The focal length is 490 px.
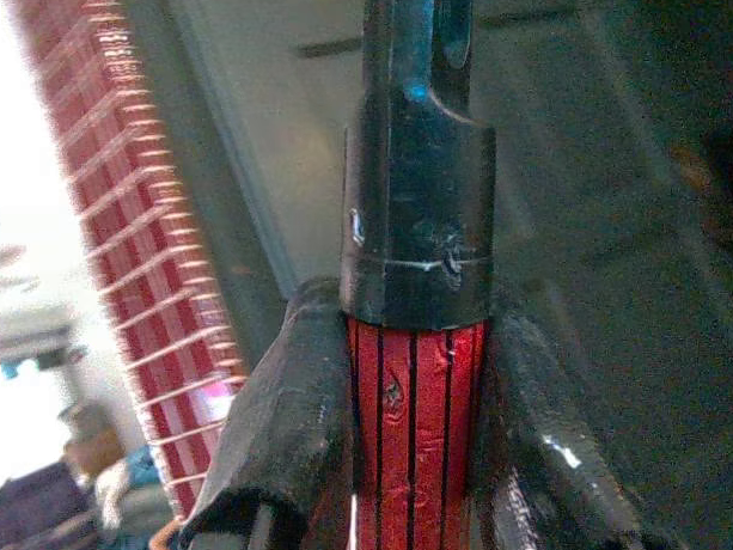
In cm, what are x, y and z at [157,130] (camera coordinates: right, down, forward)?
(-26.5, -18.2, 61.4)

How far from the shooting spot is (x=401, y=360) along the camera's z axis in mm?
69

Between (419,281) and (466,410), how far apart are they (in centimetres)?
2.1

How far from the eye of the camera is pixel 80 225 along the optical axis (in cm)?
66.4

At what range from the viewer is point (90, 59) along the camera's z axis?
636 mm

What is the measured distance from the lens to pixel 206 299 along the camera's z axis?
1.869 ft

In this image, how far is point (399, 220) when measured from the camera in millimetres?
64

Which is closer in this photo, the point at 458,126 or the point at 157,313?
the point at 458,126

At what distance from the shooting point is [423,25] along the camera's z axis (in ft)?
0.206

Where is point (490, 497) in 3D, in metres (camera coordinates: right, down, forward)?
(0.016, 0.030, 0.065)

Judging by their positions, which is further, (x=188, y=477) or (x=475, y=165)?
(x=188, y=477)

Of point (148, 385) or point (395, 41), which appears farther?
point (148, 385)

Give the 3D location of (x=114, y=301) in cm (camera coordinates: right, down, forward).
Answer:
(-33.1, 3.5, 64.0)

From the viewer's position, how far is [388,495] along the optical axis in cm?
7.5

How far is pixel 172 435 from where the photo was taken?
0.573 m

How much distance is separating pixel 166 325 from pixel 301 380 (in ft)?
1.907

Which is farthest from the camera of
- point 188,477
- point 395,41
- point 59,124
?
point 59,124

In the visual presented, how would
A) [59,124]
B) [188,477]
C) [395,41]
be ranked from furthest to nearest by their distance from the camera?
1. [59,124]
2. [188,477]
3. [395,41]

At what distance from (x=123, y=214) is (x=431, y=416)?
2.117ft

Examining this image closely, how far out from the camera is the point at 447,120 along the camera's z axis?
63 mm

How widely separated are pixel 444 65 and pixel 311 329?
0.132 ft
